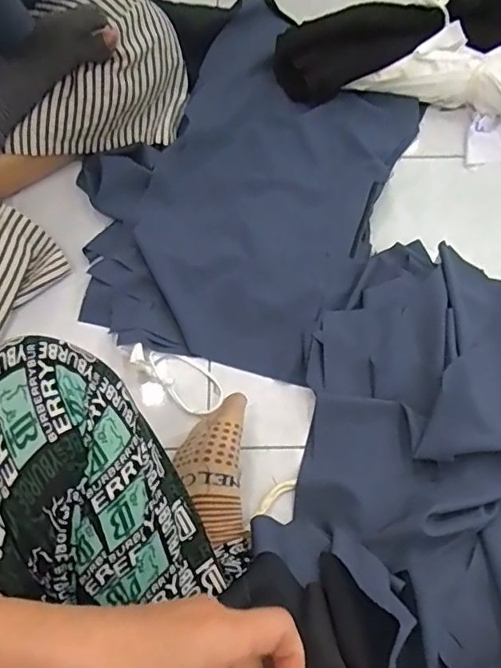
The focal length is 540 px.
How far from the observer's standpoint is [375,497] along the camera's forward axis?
0.51 meters

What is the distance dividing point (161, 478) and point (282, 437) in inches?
7.25

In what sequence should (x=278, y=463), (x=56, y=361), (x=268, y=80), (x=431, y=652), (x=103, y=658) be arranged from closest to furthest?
(x=103, y=658) < (x=56, y=361) < (x=431, y=652) < (x=278, y=463) < (x=268, y=80)

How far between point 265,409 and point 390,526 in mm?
170

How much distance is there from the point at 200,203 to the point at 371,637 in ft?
1.59

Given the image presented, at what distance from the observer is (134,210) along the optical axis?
0.65 m

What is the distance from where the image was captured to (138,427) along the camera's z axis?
1.324 feet

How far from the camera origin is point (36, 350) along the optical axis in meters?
0.39

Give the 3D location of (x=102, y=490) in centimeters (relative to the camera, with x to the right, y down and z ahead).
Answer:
(-10.1, 10.8, 36.9)

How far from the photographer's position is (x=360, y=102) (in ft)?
2.47

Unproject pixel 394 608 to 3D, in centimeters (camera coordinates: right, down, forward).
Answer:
(12.0, 22.9, 44.7)

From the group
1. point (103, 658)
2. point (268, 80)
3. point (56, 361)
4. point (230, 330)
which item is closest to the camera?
point (103, 658)

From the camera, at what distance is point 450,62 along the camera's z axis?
29.07 inches

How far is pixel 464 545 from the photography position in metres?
0.48

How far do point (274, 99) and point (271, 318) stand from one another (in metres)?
0.34

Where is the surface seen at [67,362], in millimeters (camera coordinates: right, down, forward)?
(-133, 21, 392)

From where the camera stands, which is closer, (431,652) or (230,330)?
(431,652)

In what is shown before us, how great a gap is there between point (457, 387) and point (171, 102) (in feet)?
1.71

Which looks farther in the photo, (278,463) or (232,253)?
(232,253)

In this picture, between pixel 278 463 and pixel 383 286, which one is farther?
pixel 383 286

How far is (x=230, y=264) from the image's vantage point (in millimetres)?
628

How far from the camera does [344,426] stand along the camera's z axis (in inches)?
21.67

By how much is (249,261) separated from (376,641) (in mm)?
401
